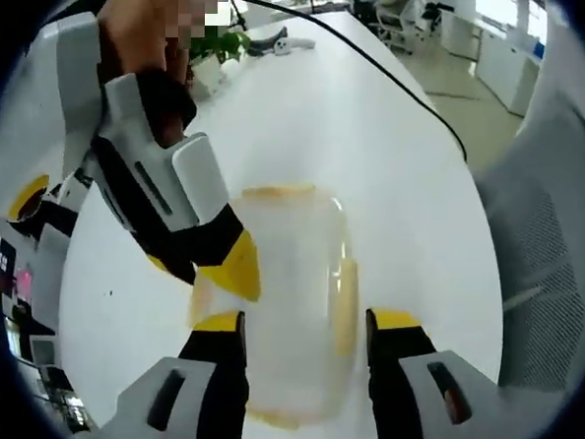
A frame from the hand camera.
Looking through the camera, the spot at 303,114 is about 32.2 cm away.
For the spot at 286,293 versus the spot at 184,162, the deeper object is the spot at 286,293.
Seen from the camera, of the spot at 162,333 and the spot at 459,207 the further one is the spot at 162,333.
From the viewpoint of this photo, the spot at 416,277 is 17.0 cm away.
The depth of the spot at 258,331 is 18.8 cm.
